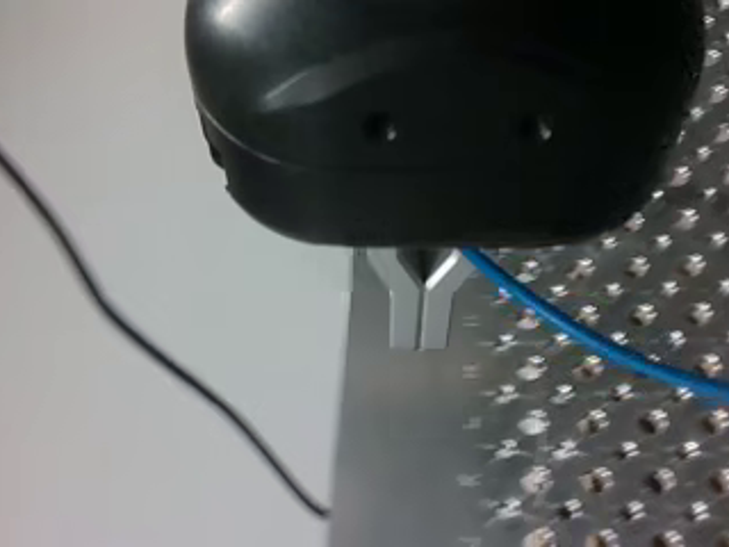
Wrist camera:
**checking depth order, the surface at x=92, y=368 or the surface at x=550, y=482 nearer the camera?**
The surface at x=550, y=482

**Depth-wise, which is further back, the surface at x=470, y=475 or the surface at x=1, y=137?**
The surface at x=1, y=137

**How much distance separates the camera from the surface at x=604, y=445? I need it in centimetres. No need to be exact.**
24 cm

